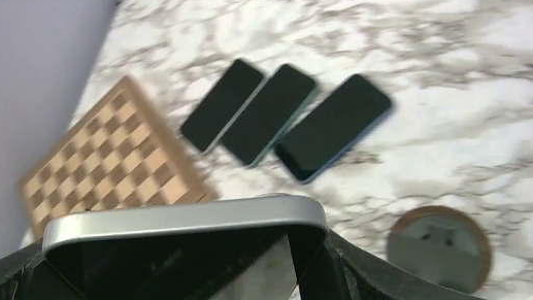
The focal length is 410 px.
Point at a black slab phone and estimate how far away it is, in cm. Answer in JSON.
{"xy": [282, 96], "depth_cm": 54.2}
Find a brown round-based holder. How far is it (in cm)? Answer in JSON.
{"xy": [425, 244], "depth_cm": 31.3}
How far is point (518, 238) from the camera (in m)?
0.37
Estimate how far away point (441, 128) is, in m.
0.44
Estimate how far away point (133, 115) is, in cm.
64.6
